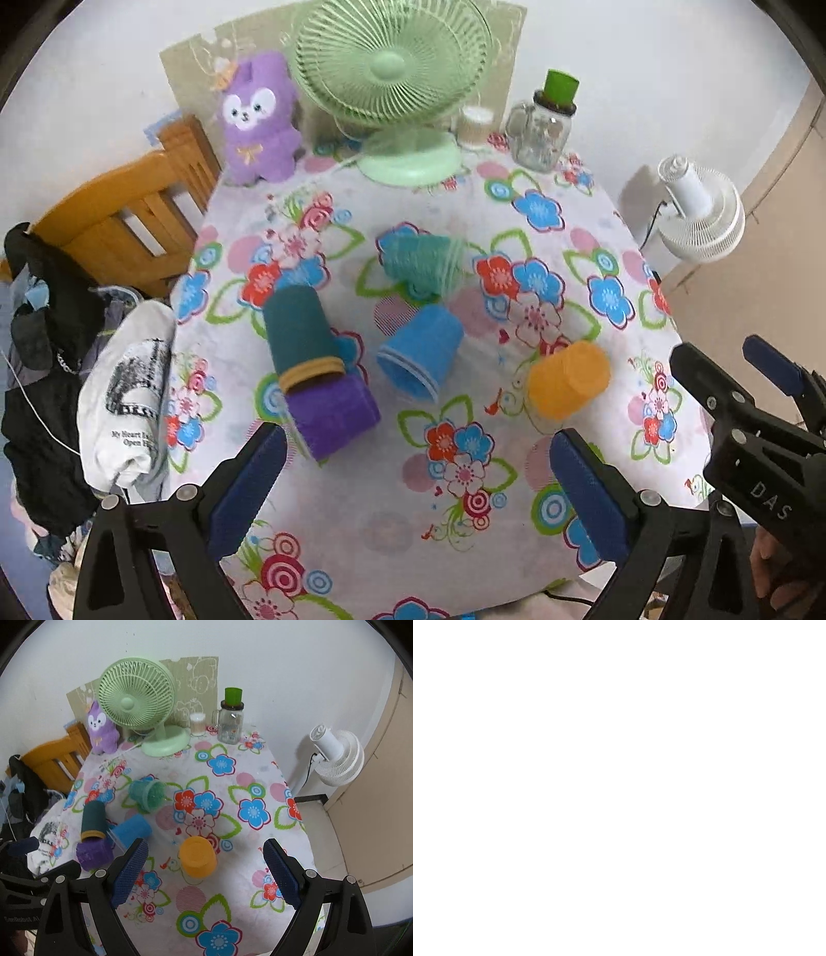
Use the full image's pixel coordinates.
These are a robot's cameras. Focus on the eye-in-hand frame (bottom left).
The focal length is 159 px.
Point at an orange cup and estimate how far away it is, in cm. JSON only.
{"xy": [197, 860], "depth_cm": 22.9}
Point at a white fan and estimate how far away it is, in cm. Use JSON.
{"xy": [336, 757], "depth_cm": 49.7}
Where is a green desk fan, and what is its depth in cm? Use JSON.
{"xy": [144, 705], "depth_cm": 30.5}
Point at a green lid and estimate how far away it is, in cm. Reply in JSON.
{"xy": [234, 696], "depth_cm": 38.8}
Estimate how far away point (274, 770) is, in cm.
44.5
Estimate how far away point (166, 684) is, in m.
0.283
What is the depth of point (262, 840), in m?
0.323
